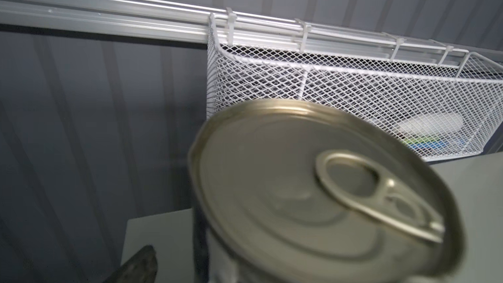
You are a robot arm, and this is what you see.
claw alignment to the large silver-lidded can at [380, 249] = right by 46 mm / up by 9 mm
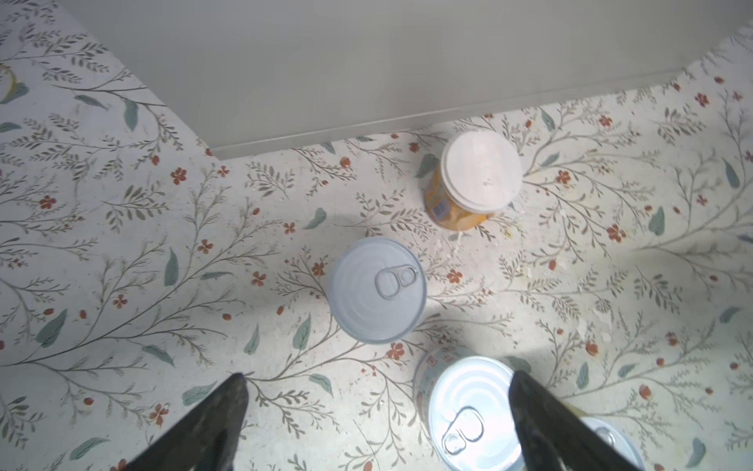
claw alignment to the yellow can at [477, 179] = right by 80 mm / up by 32 mm
